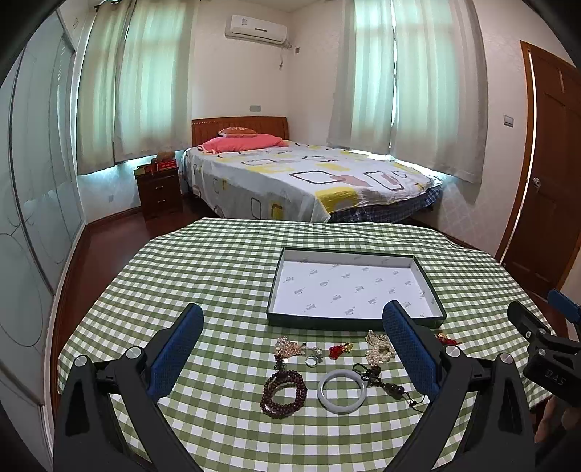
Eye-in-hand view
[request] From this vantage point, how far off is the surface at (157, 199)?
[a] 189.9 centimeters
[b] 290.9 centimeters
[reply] a
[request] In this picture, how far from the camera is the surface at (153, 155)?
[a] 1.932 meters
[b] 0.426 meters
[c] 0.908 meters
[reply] a
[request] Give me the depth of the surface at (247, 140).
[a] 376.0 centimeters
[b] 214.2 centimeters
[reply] b
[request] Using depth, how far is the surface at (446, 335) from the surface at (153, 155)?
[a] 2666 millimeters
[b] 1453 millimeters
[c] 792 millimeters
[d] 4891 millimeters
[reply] a
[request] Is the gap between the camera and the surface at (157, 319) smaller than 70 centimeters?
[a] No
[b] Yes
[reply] b
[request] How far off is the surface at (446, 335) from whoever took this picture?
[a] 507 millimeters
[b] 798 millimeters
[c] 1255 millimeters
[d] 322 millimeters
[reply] d
